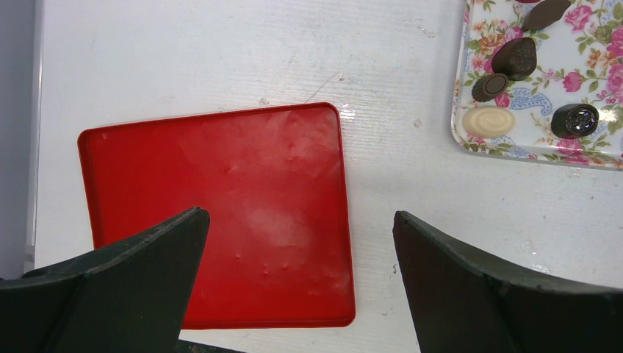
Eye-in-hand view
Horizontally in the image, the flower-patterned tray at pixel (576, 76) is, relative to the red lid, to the right.
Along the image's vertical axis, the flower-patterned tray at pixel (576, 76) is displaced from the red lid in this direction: up.
